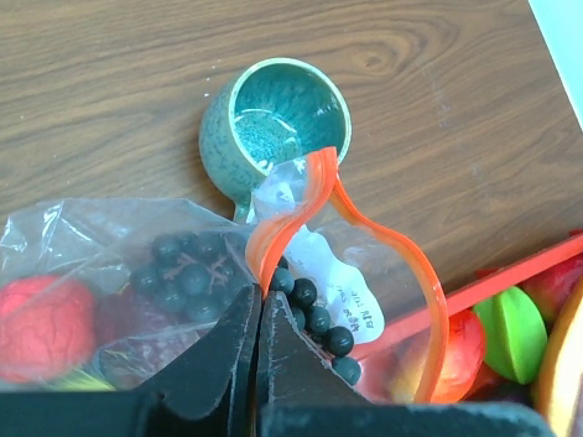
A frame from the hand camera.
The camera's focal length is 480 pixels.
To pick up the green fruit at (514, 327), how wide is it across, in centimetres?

Maybe 5.0 cm.

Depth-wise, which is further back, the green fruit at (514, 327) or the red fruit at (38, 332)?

It's the green fruit.

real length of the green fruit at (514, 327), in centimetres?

My estimate is 7.8 cm.

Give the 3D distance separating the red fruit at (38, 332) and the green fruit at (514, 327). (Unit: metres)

About 0.360 m apart.

